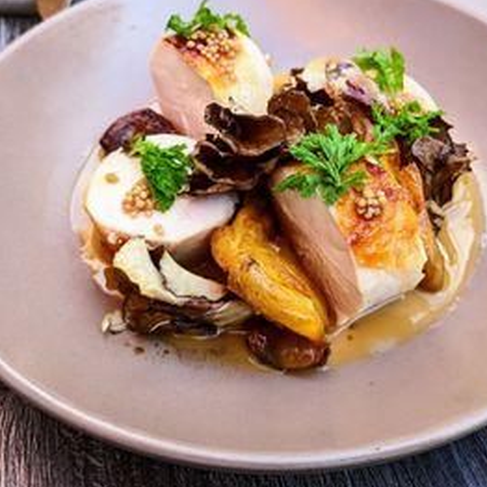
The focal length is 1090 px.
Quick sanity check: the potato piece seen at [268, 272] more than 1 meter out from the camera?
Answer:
No.
